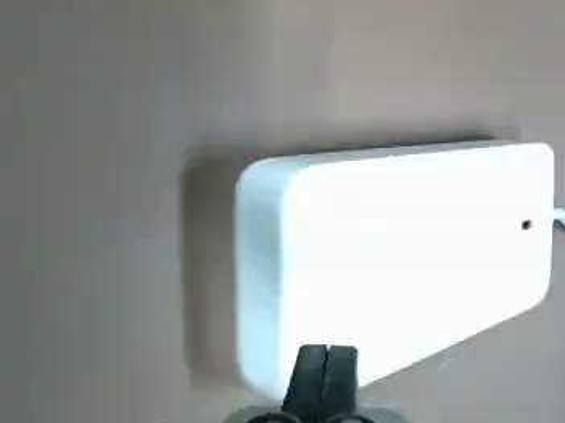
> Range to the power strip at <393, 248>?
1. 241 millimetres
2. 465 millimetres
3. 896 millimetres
1
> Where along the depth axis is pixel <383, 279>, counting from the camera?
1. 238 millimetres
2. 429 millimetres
1
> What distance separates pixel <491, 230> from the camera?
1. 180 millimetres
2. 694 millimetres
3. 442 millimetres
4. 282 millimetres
4
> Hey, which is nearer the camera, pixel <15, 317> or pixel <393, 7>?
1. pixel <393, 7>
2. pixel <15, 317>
2
